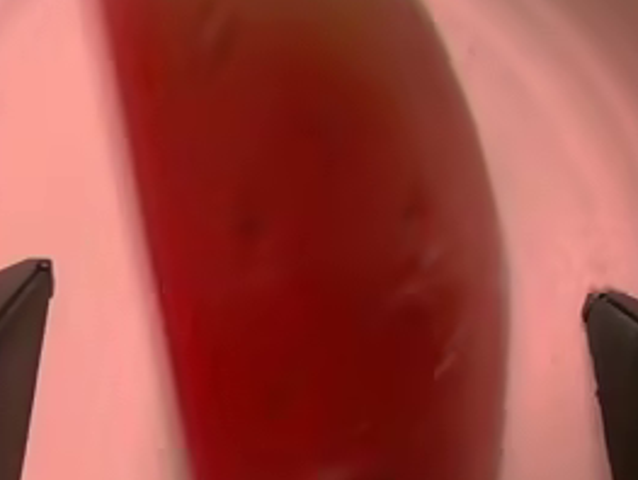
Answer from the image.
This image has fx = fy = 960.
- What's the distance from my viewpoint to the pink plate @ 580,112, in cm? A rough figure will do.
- Measured from the camera, the pink plate @ 580,112 is 14 centimetres away.
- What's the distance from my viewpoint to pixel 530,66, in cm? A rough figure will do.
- Measured from the camera, pixel 530,66 is 14 centimetres away.
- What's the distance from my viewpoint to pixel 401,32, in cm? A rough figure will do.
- Measured from the camera, pixel 401,32 is 15 centimetres away.
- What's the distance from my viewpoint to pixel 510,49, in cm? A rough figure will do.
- Measured from the camera, pixel 510,49 is 14 centimetres away.
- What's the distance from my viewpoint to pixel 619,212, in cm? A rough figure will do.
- Measured from the camera, pixel 619,212 is 14 centimetres away.
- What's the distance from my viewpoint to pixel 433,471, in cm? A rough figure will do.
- Measured from the camera, pixel 433,471 is 15 centimetres away.
